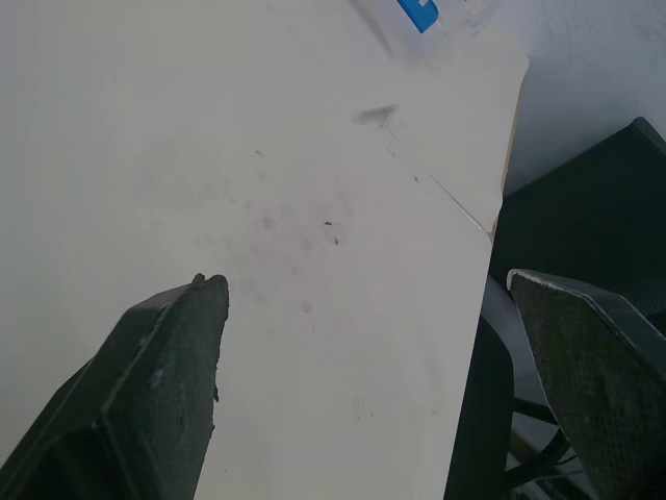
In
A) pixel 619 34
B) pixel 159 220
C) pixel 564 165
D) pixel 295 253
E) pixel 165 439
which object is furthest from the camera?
pixel 564 165

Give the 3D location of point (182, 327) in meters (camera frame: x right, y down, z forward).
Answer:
(-0.026, 0.013, 0.072)

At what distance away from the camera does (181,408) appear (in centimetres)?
7.2

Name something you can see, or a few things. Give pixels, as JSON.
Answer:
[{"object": "blue strip", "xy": [416, 14]}]

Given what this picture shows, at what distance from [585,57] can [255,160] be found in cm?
69.6

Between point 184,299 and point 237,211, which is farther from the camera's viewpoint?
point 237,211

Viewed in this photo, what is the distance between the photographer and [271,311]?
0.190 metres

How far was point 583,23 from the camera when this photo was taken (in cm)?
62.4

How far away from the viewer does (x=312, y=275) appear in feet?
0.700

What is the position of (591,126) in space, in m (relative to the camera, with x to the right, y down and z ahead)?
(0.488, -0.245, 0.762)

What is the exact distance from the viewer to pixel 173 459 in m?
0.068

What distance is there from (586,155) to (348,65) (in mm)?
707

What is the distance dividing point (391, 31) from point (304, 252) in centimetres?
26.4

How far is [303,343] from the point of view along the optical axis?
0.633 ft

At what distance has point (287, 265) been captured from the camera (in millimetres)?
206

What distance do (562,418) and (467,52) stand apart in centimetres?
48.4

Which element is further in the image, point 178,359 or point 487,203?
point 487,203

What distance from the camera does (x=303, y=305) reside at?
0.202 meters
